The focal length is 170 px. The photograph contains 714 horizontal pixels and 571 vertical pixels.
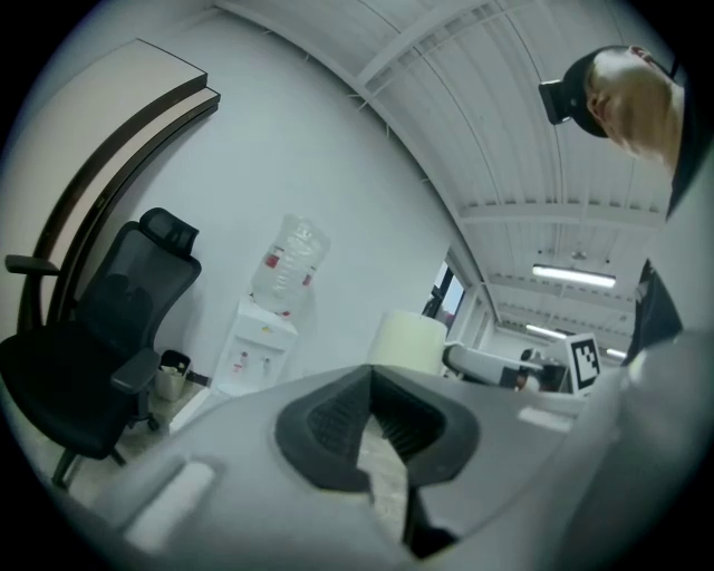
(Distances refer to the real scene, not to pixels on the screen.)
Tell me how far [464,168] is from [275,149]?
1823 mm

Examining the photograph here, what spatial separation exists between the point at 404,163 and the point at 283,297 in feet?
5.694

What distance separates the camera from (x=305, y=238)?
0.729 meters

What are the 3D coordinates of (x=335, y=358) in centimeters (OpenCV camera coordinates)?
(-24.8, 67.4, 138.8)

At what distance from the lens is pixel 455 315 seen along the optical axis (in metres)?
3.276

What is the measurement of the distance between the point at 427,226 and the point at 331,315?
1.481m

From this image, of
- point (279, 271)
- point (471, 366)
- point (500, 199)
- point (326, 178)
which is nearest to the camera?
point (471, 366)

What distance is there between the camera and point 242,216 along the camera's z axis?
0.861m

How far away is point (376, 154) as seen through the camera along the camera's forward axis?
1.320 meters

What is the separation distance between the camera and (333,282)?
4.221 ft

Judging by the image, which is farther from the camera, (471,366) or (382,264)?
(382,264)

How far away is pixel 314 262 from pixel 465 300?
3.537 metres

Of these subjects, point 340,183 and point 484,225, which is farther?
point 484,225

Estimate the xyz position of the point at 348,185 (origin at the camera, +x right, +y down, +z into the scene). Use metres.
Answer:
(-0.119, -0.774, 1.230)

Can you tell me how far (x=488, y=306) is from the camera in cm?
396.0

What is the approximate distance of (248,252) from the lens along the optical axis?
0.917 metres

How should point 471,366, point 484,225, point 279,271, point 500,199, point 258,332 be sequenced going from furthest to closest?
point 484,225, point 500,199, point 279,271, point 258,332, point 471,366

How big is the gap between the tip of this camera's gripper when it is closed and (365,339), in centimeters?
153.1

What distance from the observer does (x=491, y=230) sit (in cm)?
201.9

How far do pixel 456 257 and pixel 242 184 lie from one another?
3046 mm

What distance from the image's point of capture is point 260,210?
915 mm

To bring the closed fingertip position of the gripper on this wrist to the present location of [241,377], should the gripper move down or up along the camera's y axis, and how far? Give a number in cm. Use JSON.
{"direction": "down", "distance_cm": 38.2}

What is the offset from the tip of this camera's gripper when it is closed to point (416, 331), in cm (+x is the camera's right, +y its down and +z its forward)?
(4.8, -0.1, 5.9)

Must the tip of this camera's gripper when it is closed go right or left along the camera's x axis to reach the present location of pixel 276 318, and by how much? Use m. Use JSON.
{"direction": "left", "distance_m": 0.410}

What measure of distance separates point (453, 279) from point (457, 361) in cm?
323.0

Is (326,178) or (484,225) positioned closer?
(326,178)

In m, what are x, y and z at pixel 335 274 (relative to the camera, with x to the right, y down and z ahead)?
(-0.220, -0.057, 1.291)
